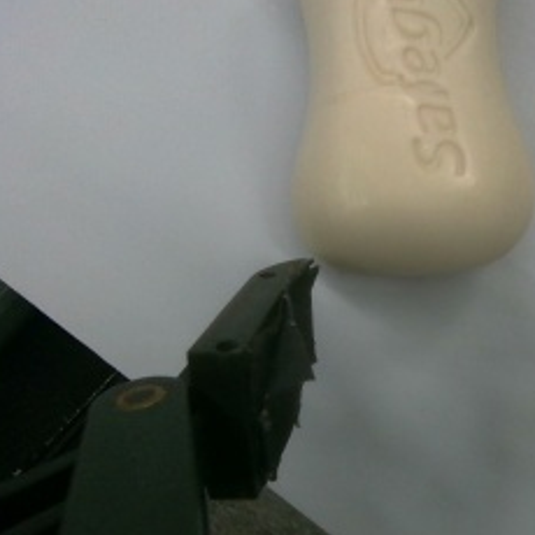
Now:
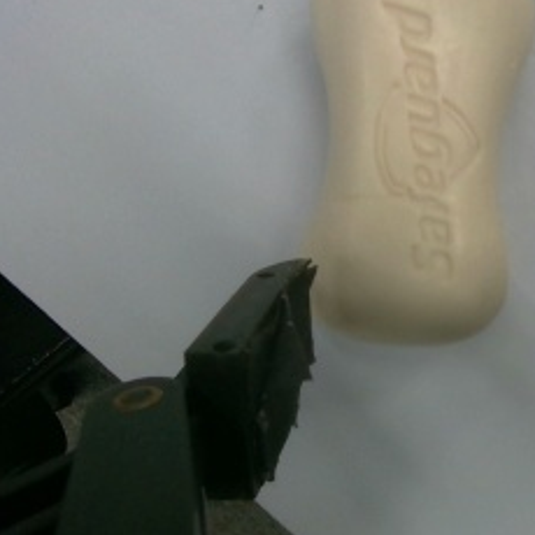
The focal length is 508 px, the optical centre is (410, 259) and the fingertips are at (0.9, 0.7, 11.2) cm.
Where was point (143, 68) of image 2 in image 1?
[120, 35]
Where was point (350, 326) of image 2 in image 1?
[349, 259]
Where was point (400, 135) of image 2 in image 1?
[381, 18]
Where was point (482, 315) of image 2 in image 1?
[508, 225]
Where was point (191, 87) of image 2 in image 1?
[168, 45]
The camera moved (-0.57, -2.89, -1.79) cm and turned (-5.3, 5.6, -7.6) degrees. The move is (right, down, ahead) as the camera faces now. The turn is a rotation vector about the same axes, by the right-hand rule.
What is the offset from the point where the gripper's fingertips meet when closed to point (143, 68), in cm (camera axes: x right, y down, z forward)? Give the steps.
In image 1: (120, 35)
Lens distortion: small
Without the rotation = (120, 35) rotated by (5.3, -5.6, 7.6) degrees = (73, -85)
Disparity in y = -85 - 68 = -153 px
Pixels from centre = -85 - 259 = -344 px
Depth = (focal length × move down - pixels from centre × move ahead) / disparity = (508 × (-2.89) - (-344) × (-1.79)) / (-153) = (-1468.12 - 615.76) / (-153) = -2083.88 / (-153) = 13.6 cm
Right of the camera = (x - centre x) × depth / focal length = (143 - 410) × 13.6 / 508 = -7.1 cm
Down from the camera = (y - centre y) × depth / focal length = (68 - 259) × 13.6 / 508 = -5.1 cm
Offset = (right, down, depth) - fingertips = (-7.1, -5.1, 13.6) - (0.9, 0.7, 11.2) = (-8.0, -5.8, 2.4) cm
Would the fingertips close on that exact spot? no
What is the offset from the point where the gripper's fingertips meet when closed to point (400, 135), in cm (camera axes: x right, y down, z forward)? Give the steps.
In image 1: (381, 18)
Lens distortion: small
Without the rotation = (381, 18) rotated by (5.3, -5.6, 7.6) degrees = (366, -50)
Disparity in y = -50 - 135 = -185 px
Pixels from centre = -50 - 259 = -309 px
Depth = (focal length × move down - pixels from centre × move ahead) / disparity = (508 × (-2.89) - (-309) × (-1.79)) / (-185) = (-1468.12 - 553.11) / (-185) = -2021.23 / (-185) = 10.9 cm
Right of the camera = (x - centre x) × depth / focal length = (400 - 410) × 10.9 / 508 = -0.2 cm
Down from the camera = (y - centre y) × depth / focal length = (135 - 259) × 10.9 / 508 = -2.7 cm
Offset = (right, down, depth) - fingertips = (-0.2, -2.7, 10.9) - (0.9, 0.7, 11.2) = (-1.1, -3.4, -0.3) cm
Would the fingertips close on that exact spot? no
